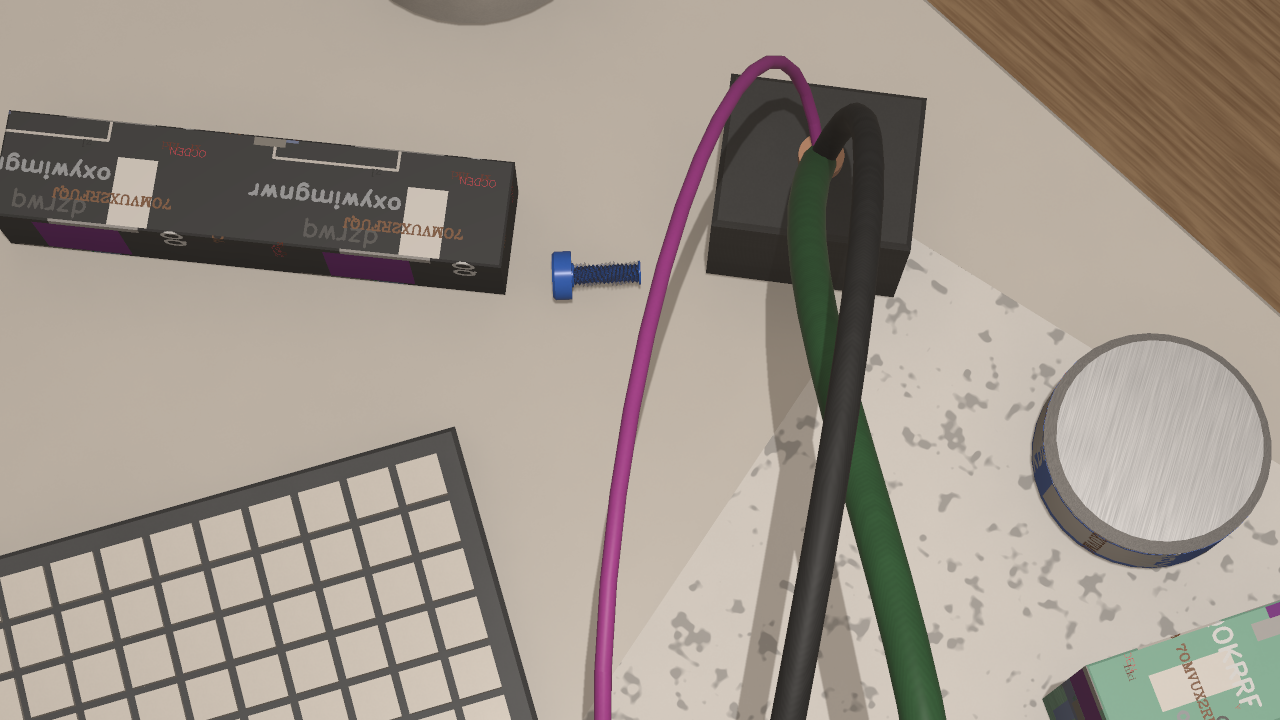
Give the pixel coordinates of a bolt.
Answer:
(588, 274)

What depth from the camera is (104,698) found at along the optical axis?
849mm

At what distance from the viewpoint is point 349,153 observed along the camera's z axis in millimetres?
886

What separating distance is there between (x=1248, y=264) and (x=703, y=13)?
726 mm

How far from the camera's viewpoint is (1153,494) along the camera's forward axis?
851mm

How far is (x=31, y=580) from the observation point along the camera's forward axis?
2.816 feet

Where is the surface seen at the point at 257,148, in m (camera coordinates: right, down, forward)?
(-0.147, -0.081, 0.887)

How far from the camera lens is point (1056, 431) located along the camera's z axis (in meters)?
0.86

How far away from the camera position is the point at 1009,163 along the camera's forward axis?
92.5 centimetres

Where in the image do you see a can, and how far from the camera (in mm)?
[1151, 450], 856 mm

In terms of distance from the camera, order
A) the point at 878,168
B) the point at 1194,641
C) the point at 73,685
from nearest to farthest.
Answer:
1. the point at 878,168
2. the point at 1194,641
3. the point at 73,685

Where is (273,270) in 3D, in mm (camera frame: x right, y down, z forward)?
(-144, -35, 909)

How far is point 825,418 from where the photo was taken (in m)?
0.65

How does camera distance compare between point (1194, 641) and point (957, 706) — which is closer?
point (1194, 641)

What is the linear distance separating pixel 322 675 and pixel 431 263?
0.16 metres

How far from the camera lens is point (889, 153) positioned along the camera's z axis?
0.86 metres

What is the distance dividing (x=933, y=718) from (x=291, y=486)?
0.32 m

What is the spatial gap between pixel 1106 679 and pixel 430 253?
295mm
